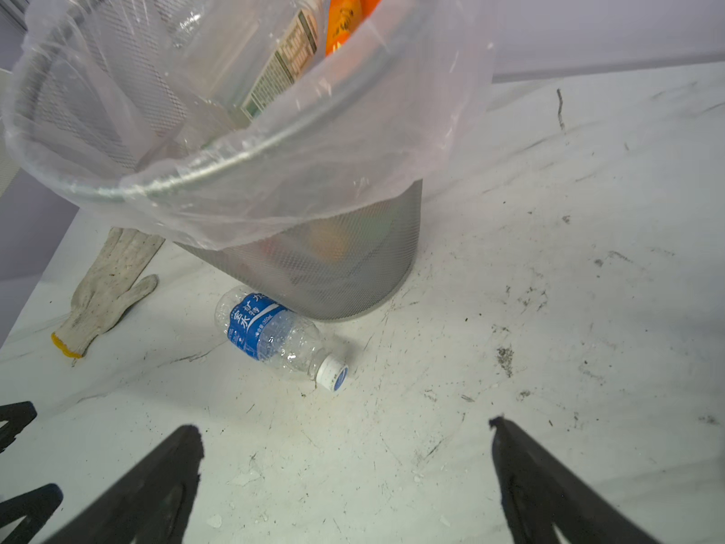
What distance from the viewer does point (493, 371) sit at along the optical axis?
1.058ft

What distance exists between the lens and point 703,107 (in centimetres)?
38.8

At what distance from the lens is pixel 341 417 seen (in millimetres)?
332

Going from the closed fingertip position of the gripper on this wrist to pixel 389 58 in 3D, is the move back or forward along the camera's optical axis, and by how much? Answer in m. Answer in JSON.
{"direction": "forward", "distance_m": 0.019}

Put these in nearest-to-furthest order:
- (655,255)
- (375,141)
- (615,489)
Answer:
(375,141) < (615,489) < (655,255)

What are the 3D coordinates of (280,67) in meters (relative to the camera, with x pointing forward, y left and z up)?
(0.202, 0.057, 0.131)

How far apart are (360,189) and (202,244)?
0.081 m

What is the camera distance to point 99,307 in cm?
44.8

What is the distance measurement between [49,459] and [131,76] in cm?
46.2

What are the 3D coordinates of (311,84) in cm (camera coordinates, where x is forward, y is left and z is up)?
(10.9, 1.9, 6.5)

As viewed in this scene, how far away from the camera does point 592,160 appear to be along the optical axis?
1.281 ft

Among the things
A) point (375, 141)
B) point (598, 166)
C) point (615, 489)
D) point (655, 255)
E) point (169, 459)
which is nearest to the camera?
point (169, 459)

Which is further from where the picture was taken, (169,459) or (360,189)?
(360,189)

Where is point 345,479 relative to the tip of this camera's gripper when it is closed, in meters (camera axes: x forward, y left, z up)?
(0.214, 0.011, -0.146)

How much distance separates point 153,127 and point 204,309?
240 mm

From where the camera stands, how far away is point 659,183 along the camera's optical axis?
36.4cm

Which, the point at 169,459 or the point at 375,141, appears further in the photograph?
the point at 375,141

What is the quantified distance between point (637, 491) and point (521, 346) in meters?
0.128

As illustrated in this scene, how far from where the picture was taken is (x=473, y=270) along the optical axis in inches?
14.43

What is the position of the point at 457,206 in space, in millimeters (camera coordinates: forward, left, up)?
(402, -121, 81)

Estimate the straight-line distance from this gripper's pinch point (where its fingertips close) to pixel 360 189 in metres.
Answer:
0.103

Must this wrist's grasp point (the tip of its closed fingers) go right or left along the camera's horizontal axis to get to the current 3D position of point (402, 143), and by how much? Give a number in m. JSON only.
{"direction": "right", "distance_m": 0.026}

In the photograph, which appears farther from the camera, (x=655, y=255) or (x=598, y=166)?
(x=598, y=166)

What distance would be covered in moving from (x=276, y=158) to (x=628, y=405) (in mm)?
358

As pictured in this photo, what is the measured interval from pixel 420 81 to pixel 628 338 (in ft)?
1.059

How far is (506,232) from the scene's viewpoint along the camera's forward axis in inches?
14.83

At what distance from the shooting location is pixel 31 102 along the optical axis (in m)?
0.170
